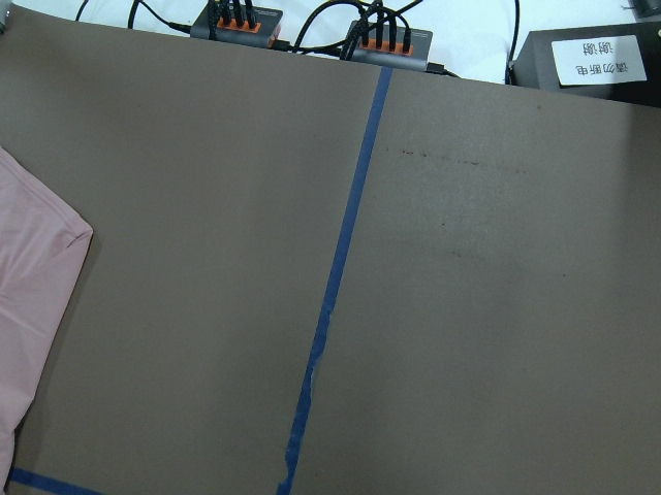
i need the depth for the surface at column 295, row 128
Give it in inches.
Close to 16.7 inches.

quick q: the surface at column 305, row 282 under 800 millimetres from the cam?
yes

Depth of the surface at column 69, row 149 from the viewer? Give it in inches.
I'd say 17.2 inches.

